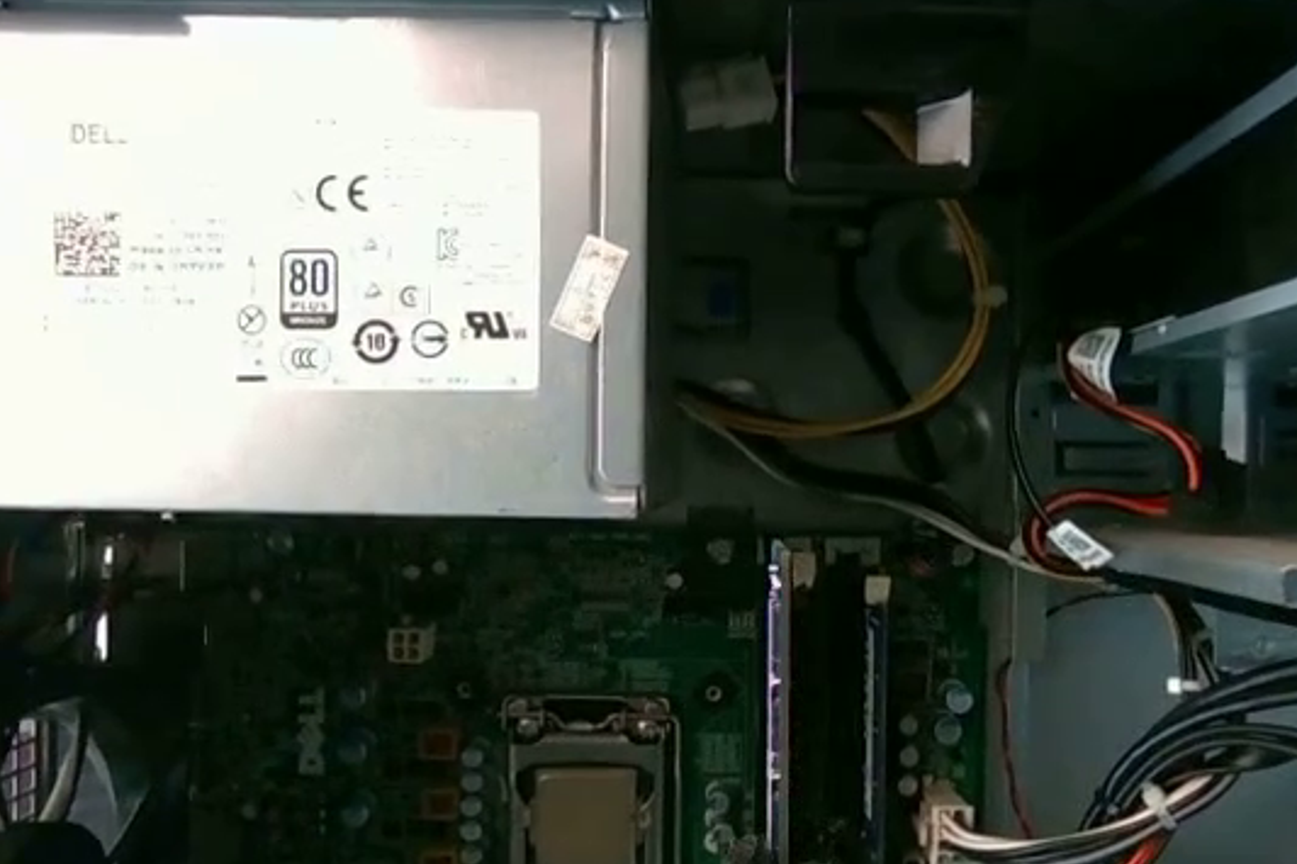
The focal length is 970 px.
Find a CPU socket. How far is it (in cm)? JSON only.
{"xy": [587, 755], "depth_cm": 28.5}
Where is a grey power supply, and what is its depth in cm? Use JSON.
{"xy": [278, 264], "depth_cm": 14.6}
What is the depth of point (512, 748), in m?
0.28
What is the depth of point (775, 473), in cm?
28.2
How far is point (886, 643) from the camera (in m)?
0.29
